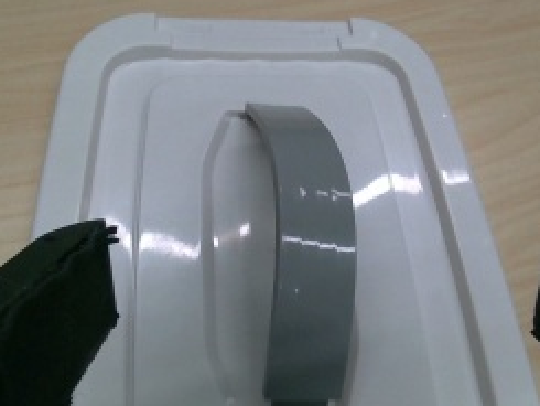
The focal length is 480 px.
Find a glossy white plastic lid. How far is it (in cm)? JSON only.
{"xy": [157, 162], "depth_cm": 19.5}
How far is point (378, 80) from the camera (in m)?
0.226
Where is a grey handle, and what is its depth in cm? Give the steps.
Position in the image: (316, 228)
Edges: (275, 268), (356, 263)
Size in the image = sqrt((356 - 275)^2 + (268 - 263)^2) = 81 px
Real size: about 2.5 cm
Distance from the camera = focal length * real size / size in the image = 480 * 2.5 / 81 = 14.8 cm
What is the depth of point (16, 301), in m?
0.065
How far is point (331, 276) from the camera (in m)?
0.141
